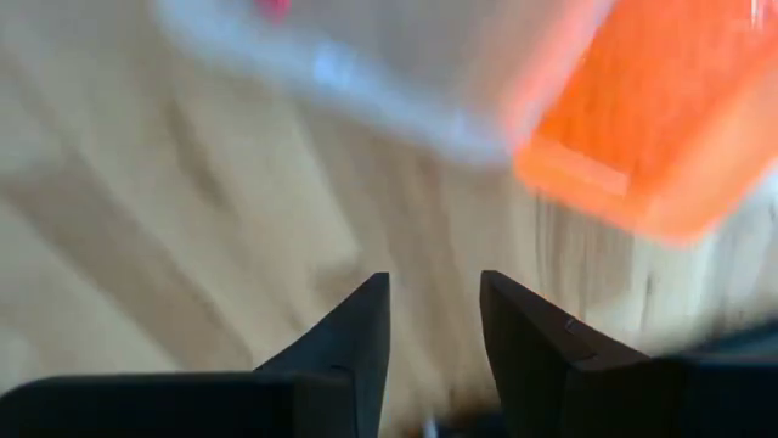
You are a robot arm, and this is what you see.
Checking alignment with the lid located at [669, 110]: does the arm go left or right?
right

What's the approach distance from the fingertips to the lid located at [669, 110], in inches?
4.5 inches

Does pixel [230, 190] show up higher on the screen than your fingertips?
yes

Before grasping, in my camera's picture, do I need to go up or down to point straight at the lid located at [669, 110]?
up

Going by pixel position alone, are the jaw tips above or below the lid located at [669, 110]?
below

